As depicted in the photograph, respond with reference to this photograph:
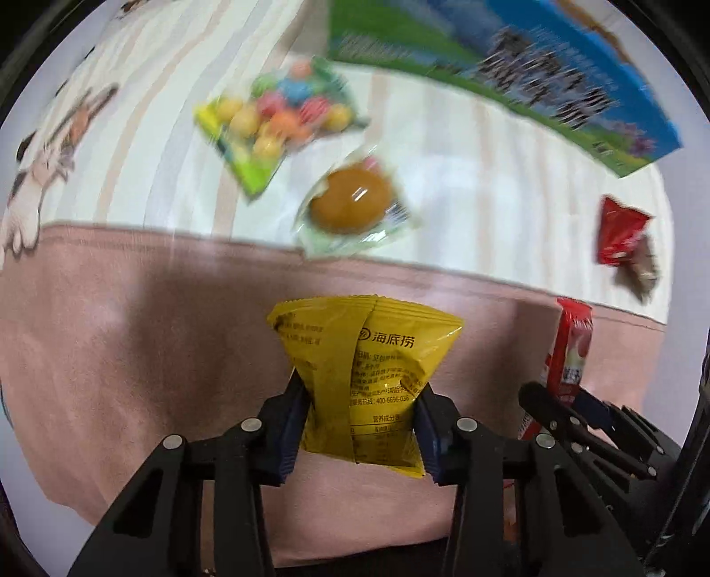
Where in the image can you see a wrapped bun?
[353, 202]

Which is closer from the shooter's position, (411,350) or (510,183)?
(411,350)

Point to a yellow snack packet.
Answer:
(362, 373)

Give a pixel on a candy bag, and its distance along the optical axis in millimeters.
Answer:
(278, 118), 151 millimeters

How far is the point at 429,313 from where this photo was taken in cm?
8.8

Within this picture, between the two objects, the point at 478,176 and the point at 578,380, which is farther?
the point at 478,176

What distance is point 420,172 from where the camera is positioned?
175 mm

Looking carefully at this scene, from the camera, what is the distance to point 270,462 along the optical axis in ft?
0.205

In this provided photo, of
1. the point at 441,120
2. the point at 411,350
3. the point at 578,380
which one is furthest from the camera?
the point at 441,120

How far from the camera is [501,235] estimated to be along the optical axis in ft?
0.599

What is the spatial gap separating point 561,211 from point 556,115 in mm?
100

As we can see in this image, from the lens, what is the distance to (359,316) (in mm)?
84

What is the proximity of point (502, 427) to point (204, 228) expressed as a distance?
0.906ft

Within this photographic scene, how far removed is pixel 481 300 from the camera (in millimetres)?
183

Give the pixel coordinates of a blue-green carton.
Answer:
(555, 76)

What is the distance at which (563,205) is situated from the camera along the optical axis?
18.5 cm

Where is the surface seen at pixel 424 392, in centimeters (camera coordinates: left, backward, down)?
(-2.4, -9.2, 3.2)

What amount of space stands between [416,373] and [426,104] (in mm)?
202

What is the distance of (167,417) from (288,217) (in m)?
0.178

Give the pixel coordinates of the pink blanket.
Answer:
(133, 346)

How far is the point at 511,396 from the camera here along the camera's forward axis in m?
0.188

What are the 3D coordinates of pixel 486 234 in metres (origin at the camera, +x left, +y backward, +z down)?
(-0.096, -0.182, -0.051)
